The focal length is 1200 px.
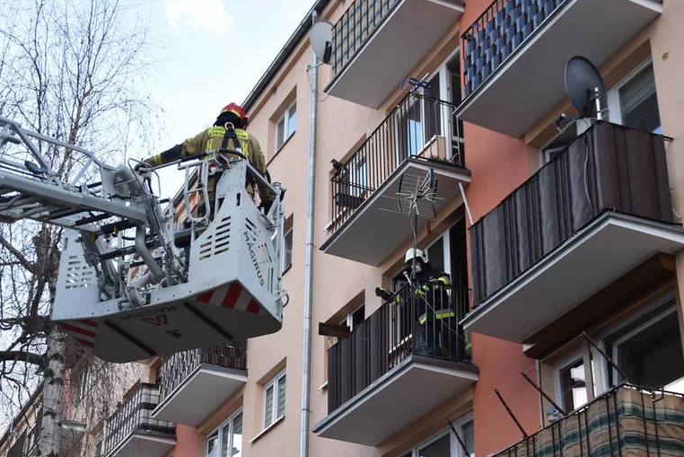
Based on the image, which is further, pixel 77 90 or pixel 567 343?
pixel 77 90

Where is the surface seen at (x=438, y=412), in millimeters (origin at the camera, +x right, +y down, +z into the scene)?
(1322, 2523, 16503)

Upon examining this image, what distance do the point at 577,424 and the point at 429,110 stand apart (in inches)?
322

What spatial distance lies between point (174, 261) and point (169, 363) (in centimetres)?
1441

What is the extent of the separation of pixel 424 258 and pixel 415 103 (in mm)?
3003

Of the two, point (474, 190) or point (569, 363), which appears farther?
point (474, 190)

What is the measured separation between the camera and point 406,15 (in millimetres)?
19138

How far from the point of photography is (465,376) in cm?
1565

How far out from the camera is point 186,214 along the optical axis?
1232 cm

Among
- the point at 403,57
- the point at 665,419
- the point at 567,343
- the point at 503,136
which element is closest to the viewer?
the point at 665,419

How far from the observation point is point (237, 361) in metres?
23.9

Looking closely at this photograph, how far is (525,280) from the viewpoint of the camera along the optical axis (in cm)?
1357

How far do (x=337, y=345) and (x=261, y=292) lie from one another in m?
6.53

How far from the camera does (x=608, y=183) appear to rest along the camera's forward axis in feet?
41.7

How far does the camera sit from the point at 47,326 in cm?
1624

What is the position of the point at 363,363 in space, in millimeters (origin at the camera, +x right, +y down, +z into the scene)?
(303, 1939, 17302)

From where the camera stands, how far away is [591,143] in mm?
13007

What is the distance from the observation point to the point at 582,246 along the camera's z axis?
1282 cm

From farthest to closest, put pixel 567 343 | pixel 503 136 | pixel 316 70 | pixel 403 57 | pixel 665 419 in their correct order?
pixel 316 70 → pixel 403 57 → pixel 503 136 → pixel 567 343 → pixel 665 419

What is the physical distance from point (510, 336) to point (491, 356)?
2.76 ft

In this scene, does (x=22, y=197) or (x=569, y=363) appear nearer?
(x=22, y=197)

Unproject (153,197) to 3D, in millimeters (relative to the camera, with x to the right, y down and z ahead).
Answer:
(-1912, -319, 12112)

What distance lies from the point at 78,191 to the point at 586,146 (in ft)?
17.7
